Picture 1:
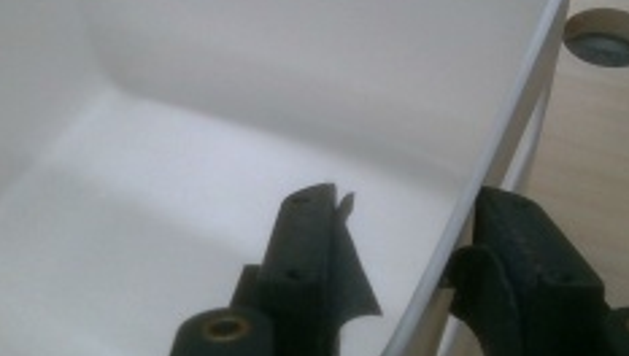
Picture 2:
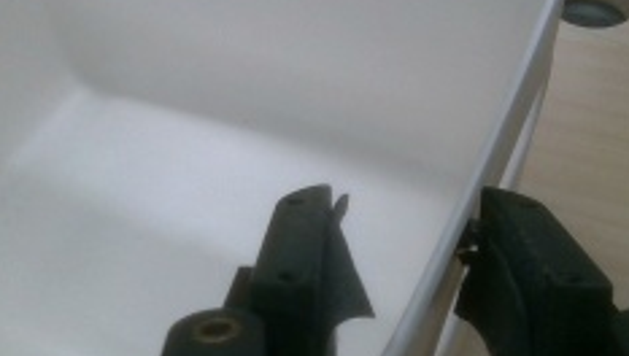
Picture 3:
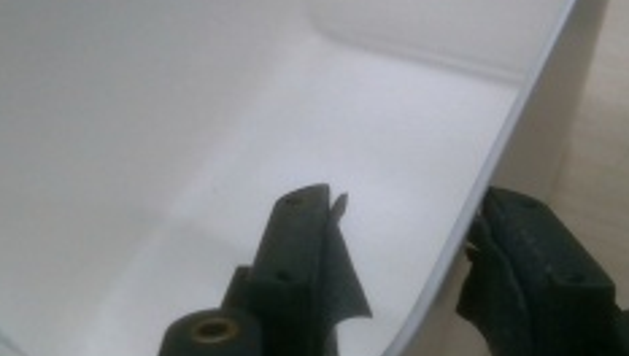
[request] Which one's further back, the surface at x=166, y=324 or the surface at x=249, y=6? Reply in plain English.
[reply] Probably the surface at x=249, y=6.
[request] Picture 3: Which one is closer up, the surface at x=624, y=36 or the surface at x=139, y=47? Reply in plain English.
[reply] Should be the surface at x=139, y=47.
